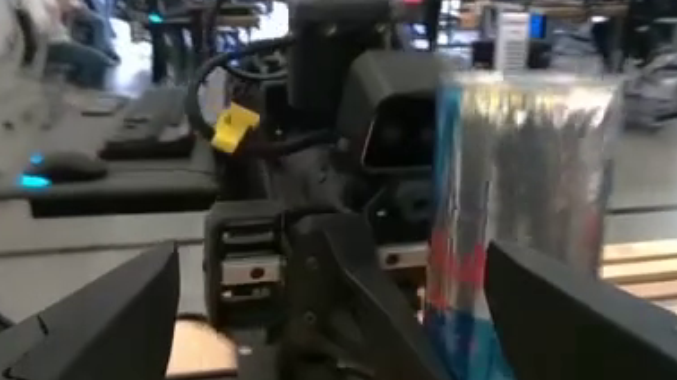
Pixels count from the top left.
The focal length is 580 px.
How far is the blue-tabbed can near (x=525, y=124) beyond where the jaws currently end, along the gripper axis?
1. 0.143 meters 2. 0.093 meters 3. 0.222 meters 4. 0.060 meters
4
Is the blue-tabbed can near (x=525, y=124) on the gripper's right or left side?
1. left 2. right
2
